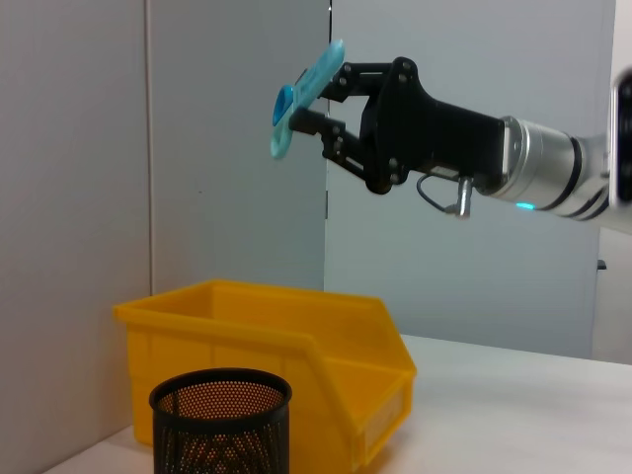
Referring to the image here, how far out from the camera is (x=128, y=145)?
532mm

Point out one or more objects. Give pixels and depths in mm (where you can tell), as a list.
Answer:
- trash can (297,345): 422 mm
- blue-handled scissors (288,108)

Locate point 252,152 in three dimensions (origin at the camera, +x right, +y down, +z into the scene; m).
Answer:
(-0.068, -0.105, 0.723)

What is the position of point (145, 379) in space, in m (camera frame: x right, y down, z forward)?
(-0.134, 0.116, 0.499)

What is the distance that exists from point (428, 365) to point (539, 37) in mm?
476

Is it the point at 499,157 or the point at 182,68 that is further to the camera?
the point at 182,68

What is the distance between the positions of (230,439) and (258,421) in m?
0.017

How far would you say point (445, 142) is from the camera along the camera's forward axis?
43.6 centimetres

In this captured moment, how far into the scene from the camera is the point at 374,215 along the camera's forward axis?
3.016 ft

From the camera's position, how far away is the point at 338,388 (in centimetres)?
41.9

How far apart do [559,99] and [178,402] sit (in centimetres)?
69.6

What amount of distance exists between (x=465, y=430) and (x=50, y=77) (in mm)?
461

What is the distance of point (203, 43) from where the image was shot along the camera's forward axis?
621mm

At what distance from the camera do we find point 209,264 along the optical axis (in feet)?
2.154

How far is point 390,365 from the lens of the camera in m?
0.535

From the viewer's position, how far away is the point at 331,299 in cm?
55.7

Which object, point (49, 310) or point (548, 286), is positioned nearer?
point (49, 310)

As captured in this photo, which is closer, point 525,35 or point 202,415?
point 202,415
